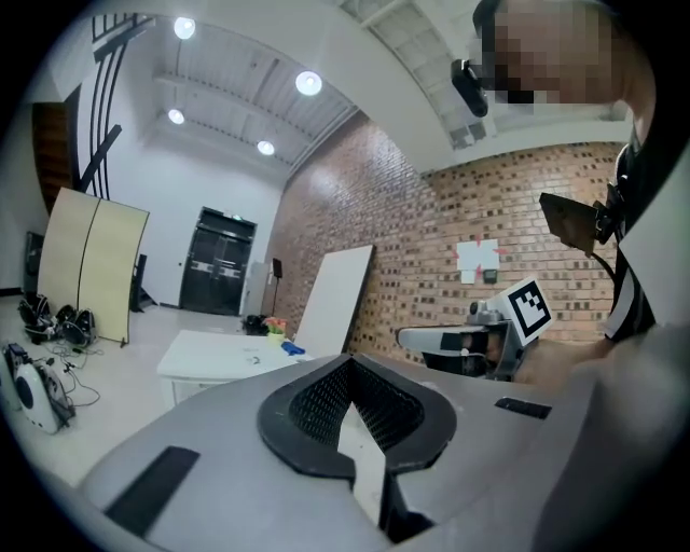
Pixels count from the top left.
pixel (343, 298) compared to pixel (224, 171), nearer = pixel (343, 298)
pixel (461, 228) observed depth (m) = 1.11
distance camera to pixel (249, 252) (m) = 5.08
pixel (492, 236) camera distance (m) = 0.93
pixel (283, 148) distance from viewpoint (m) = 4.78
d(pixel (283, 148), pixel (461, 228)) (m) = 6.45
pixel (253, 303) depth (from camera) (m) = 4.34
